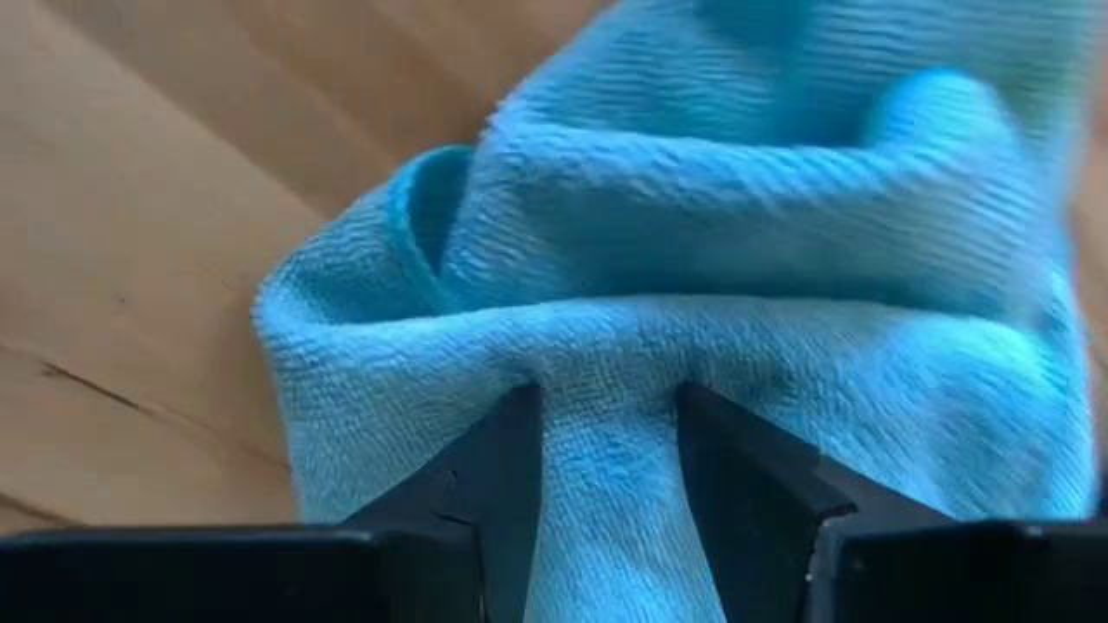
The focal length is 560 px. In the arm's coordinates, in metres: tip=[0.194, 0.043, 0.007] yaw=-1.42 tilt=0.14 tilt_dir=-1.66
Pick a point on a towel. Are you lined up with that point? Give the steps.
Towel: at (745, 213)
Going straight down, the gripper lands at: (619, 407)
Offset right in the image ≈ 0.019 m
Offset up in the image ≈ 0.039 m
Image right, in the arm's axes = (cos(yaw), sin(yaw)) = (cos(-1.42), sin(-1.42)) = (0.150, -0.989)
Image up, in the arm's axes = (-sin(yaw), cos(yaw)) = (0.989, 0.150)
Move = offset right × image right + offset up × image up = 0.019 × (0.150, -0.989) + 0.039 × (0.989, 0.150) = (0.041, -0.013) m
New position = tip + move = (0.194, 0.043) + (0.041, -0.013) = (0.235, 0.030) m
Distance to move = √(0.041² + (-0.013)²) = 0.043 m
Lined up (within 0.02 m)? 0.043 ≥ 0.02, so no
